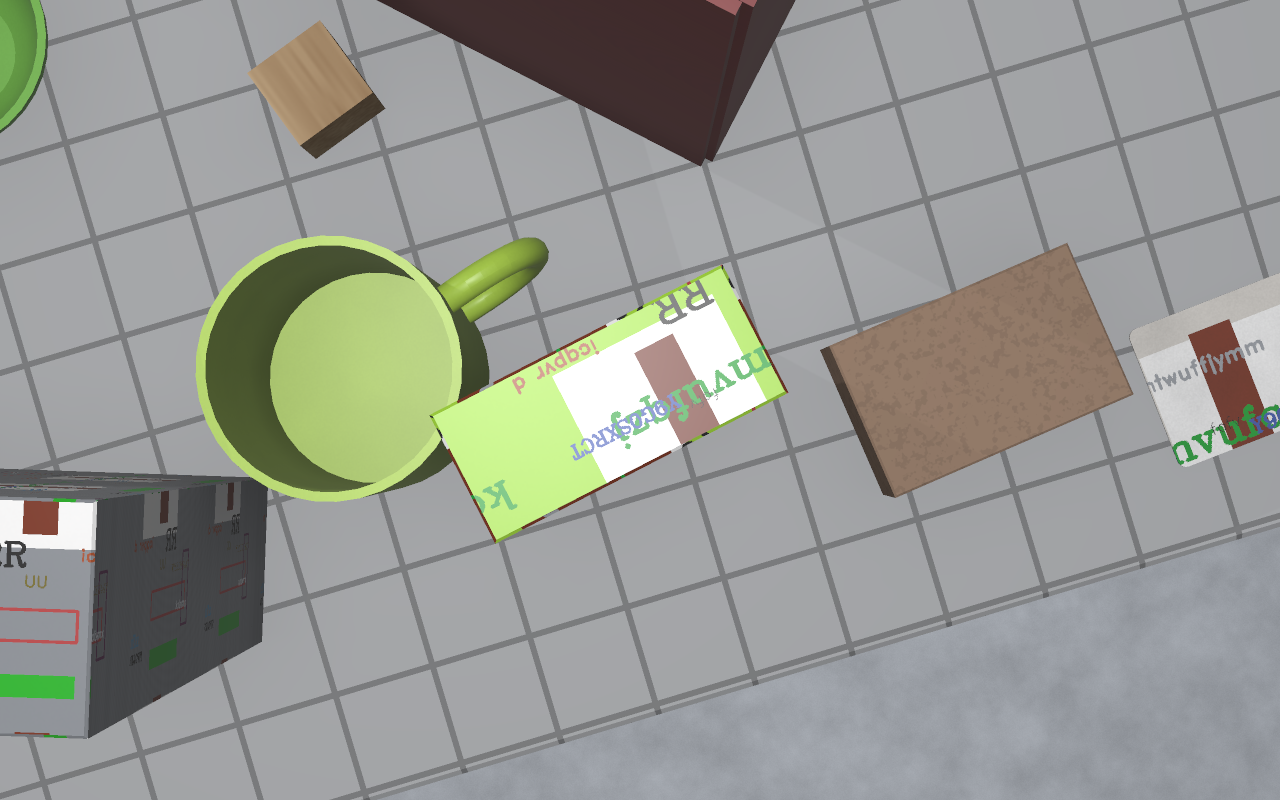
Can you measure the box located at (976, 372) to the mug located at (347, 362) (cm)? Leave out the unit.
22.6
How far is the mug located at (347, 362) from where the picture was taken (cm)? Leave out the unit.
66.0
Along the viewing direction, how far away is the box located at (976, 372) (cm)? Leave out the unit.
63.0
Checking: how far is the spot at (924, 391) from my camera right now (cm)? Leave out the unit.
62.9
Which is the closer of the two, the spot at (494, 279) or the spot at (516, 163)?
spot at (494, 279)
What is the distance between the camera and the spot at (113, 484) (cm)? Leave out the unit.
55.3
